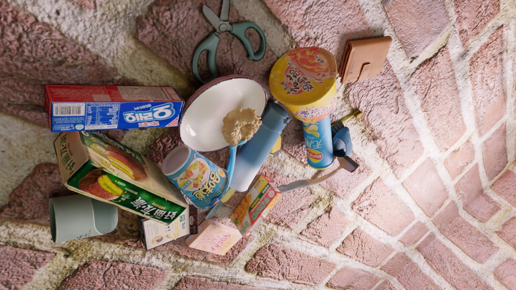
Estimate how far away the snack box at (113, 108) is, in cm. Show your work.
Edge pixels: (45, 108), (182, 108)
Actual size ≈ 22.6 cm
Size in pixels = 182 - 45 = 137 px
Focal length ≈ 370 px
Distance = focal length * actual size / size in pixels = 370 * 22.6 / 137 = 61.0 cm
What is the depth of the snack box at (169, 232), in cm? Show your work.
Edge pixels: (141, 234), (197, 220)
Actual size ≈ 13.4 cm
Size in pixels = sqrt((197 - 141)^2 + (234 - 220)^2) = 58 px
Distance = focal length * actual size / size in pixels = 370 * 13.4 / 58 = 85.5 cm
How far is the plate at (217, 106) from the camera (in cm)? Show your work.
Edge pixels: (184, 144), (254, 79)
Actual size ≈ 18.9 cm
Size in pixels = sqrt((254 - 184)^2 + (144 - 79)^2) = 96 px
Distance = focal length * actual size / size in pixels = 370 * 18.9 / 96 = 72.8 cm
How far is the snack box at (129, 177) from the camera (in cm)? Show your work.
Edge pixels: (54, 151), (185, 199)
Actual size ≈ 25.1 cm
Size in pixels = sqrt((185 - 54)^2 + (199 - 151)^2) = 140 px
Distance = focal length * actual size / size in pixels = 370 * 25.1 / 140 = 66.3 cm
